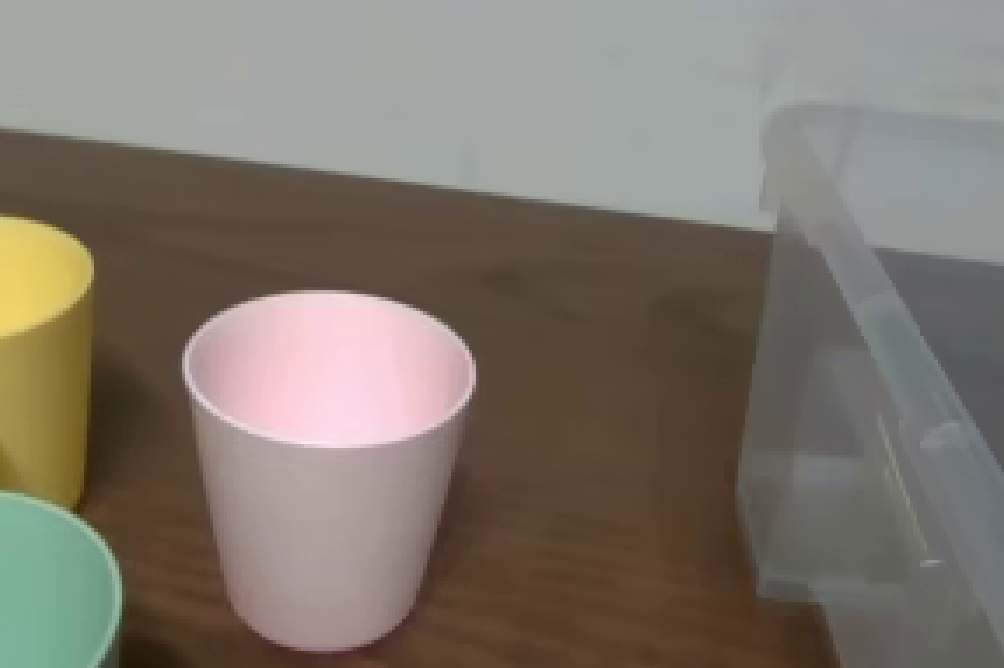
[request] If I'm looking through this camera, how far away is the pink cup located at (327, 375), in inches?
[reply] Estimated at 13.5 in.
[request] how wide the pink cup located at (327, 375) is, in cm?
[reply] Maybe 6.7 cm.
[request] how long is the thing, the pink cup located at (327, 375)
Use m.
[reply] I make the pink cup located at (327, 375) about 0.102 m.
